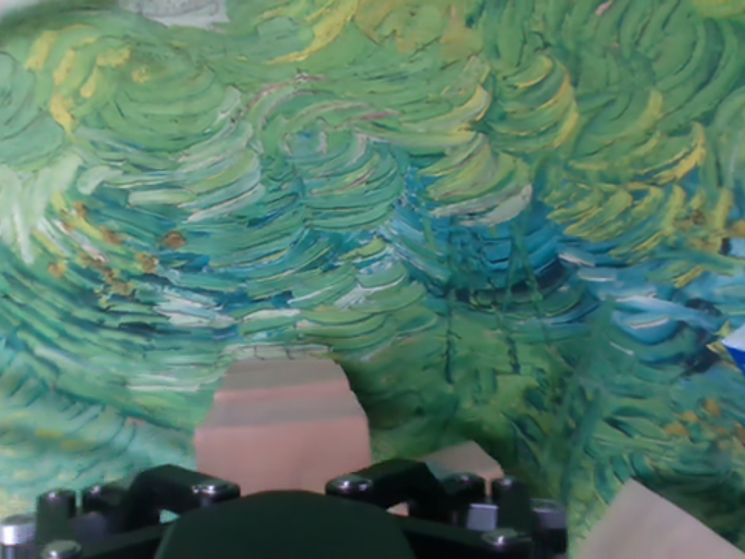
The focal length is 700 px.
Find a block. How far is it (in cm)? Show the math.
Pixel: (281, 437)
Opposite edges: (199, 428), (366, 424)
Size in pixels = sqrt((366 - 199)^2 + (428 - 424)^2) = 167 px
Physical size: about 5.8 cm
Depth = focal length * physical size / size in pixels = 700 * 5.8 / 167 = 24.3 cm
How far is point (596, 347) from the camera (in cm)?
41.2
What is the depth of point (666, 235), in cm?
41.3
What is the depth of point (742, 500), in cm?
41.3
